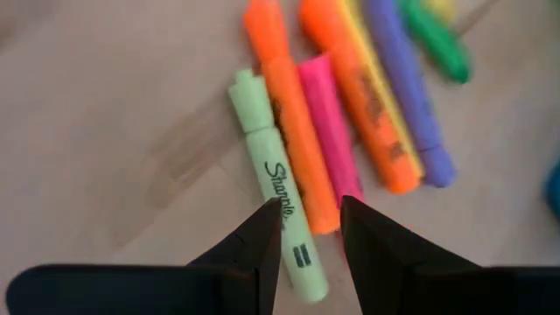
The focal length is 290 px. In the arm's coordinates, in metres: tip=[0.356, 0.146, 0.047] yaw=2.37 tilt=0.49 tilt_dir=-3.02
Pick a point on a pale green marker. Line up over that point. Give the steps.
Pale green marker: pixel (270, 164)
Spot straight below the gripper: (271, 193)
Gap right in the image ≈ -0.005 m
Gap up in the image ≈ 0.016 m
Image right, in the arm's axes = (cos(yaw), sin(yaw)) = (cos(2.37), sin(2.37)) = (-0.717, 0.697)
Image up, in the arm's axes = (-sin(yaw), cos(yaw)) = (-0.697, -0.717)
Move = gap right × image right + gap up × image up = -0.005 × (-0.717, 0.697) + 0.016 × (-0.697, -0.717) = (-0.008, -0.015) m
Goal = tip + move = (0.356, 0.146) + (-0.008, -0.015) = (0.348, 0.131) m
Distance to move = √((-0.008)² + (-0.015)²) = 0.017 m
Lined up already (within 0.02 m)? 0.017 < 0.02, so yes
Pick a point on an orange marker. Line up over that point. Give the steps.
Orange marker: pixel (302, 144)
Spot straight below the gripper: (271, 193)
Gap right in the image ≈ 0.012 m
Gap up in the image ≈ 0.026 m
Image right, in the arm's axes = (cos(yaw), sin(yaw)) = (cos(2.37), sin(2.37)) = (-0.717, 0.697)
Image up, in the arm's axes = (-sin(yaw), cos(yaw)) = (-0.697, -0.717)
Move = gap right × image right + gap up × image up = 0.012 × (-0.717, 0.697) + 0.026 × (-0.697, -0.717) = (-0.027, -0.010) m
Goal = tip + move = (0.356, 0.146) + (-0.027, -0.010) = (0.329, 0.136) m
Distance to move = √((-0.027)² + (-0.010)²) = 0.029 m
Lined up already (within 0.02 m)? 0.029 ≥ 0.02, so no
